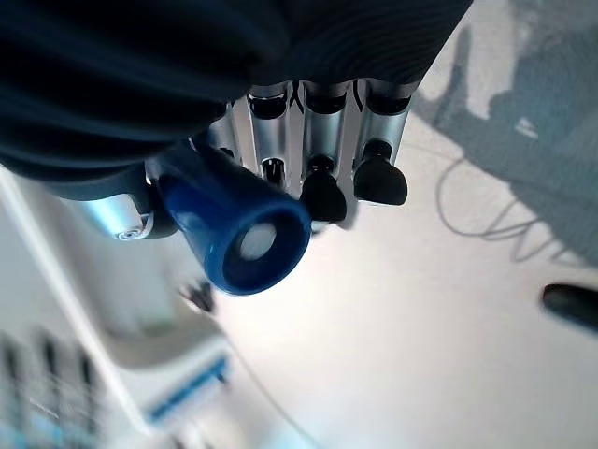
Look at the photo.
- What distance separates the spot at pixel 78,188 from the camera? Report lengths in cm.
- About 6.8 centimetres.
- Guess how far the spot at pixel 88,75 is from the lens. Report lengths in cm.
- About 4.3 centimetres.
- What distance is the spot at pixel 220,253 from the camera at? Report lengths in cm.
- About 7.2 centimetres.
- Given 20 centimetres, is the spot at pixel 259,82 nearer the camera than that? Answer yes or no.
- Yes.
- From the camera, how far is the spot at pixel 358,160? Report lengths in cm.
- About 14.1 centimetres.
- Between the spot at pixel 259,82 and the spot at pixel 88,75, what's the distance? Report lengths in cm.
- About 3.8 centimetres.
